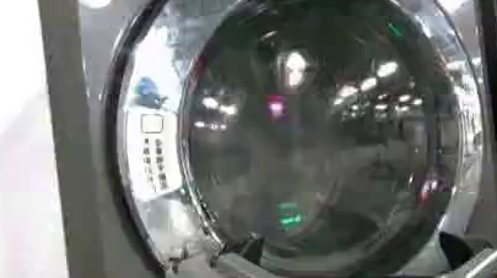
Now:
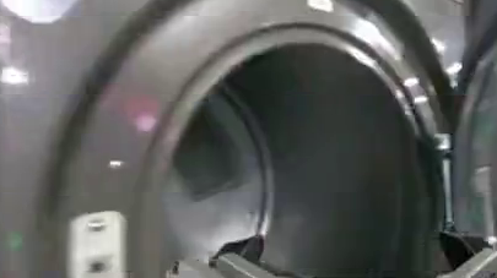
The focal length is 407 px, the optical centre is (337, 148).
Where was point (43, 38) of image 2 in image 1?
[102, 16]
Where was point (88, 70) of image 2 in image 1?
[128, 33]
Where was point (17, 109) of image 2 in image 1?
[92, 58]
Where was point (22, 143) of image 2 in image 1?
[95, 77]
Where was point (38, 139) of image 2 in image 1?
[103, 74]
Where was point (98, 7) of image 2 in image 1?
out of view
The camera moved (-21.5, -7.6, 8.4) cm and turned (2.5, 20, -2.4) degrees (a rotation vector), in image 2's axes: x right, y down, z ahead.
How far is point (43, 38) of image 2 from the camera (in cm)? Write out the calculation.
In image 1: (102, 16)
Lens distortion: small
With the camera's turn undone = (102, 16) rotated by (-2.5, -20, 2.4) degrees = (-132, -22)
Shift in x = -132 − 43 = -175 px
Pixels from centre = -132 − 337 = -469 px
Depth = (focal length × move right − pixels from centre × move ahead) / shift = (407 × (-21.5) − (-469) × 8.4) / (-175) = (-8750.5 − (-3939.6)) / (-175) = -4810.9 / (-175) = 27.5 cm
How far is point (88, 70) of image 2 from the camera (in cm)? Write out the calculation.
In image 1: (128, 33)
Lens distortion: small
With the camera's turn undone = (128, 33) rotated by (-2.5, -20, 2.4) degrees = (-90, 6)
Shift in x = -90 − 88 = -178 px
Pixels from centre = -90 − 337 = -427 px
Depth = (focal length × move right − pixels from centre × move ahead) / shift = (407 × (-21.5) − (-427) × 8.4) / (-178) = (-8750.5 − (-3586.8)) / (-178) = -5163.7 / (-178) = 29.0 cm
